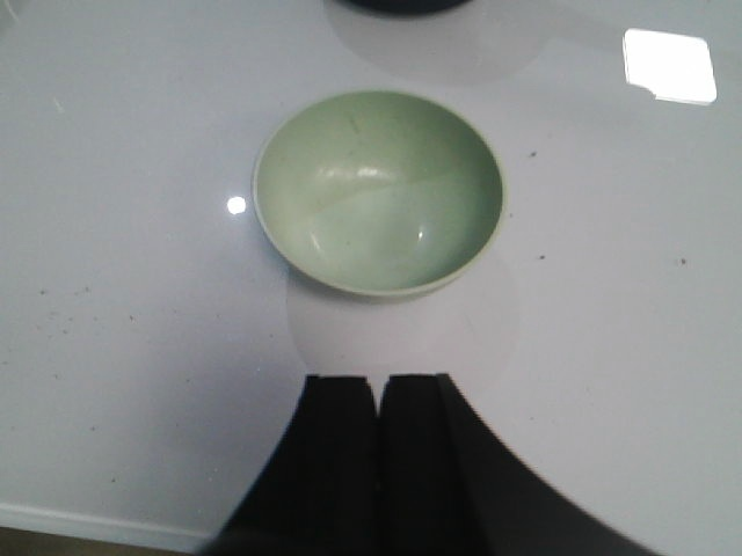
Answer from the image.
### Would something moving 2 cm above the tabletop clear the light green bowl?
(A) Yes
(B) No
(B)

